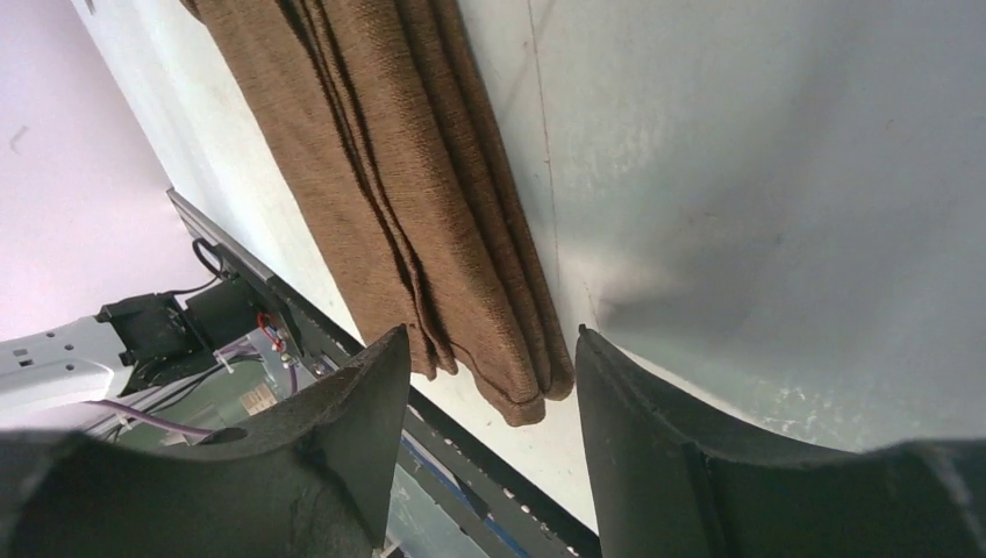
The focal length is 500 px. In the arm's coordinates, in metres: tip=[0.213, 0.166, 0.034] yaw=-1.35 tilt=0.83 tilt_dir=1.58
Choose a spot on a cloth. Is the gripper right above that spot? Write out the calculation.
Cloth: pixel (354, 69)
Spot straight below the gripper: (539, 302)
Gap right in the image ≈ -0.062 m
Gap up in the image ≈ 0.061 m
Image right, in the arm's axes = (cos(yaw), sin(yaw)) = (cos(-1.35), sin(-1.35)) = (0.219, -0.976)
Image up, in the arm's axes = (-sin(yaw), cos(yaw)) = (0.976, 0.219)
Move = gap right * image right + gap up * image up = -0.062 * (0.219, -0.976) + 0.061 * (0.976, 0.219) = (0.046, 0.074) m
New position = tip + move = (0.213, 0.166) + (0.046, 0.074) = (0.259, 0.240) m
Length of the move = sqrt(0.046^2 + 0.074^2) = 0.087 m
Lined up (within 0.02 m)? 0.087 >= 0.02, so no
